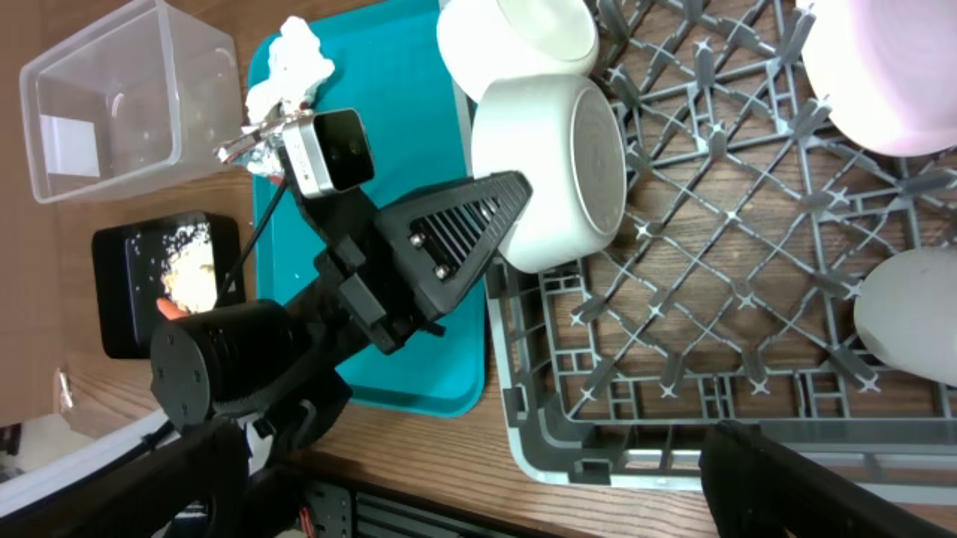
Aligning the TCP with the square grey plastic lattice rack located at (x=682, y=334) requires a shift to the right.
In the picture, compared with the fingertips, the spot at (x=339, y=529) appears lower.
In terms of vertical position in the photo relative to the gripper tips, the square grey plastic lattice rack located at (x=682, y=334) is further up.
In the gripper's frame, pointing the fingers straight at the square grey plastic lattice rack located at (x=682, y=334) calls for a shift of 6.4 inches to the right and 5.3 inches down.
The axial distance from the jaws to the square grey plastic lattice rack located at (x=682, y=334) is 10.0 inches.
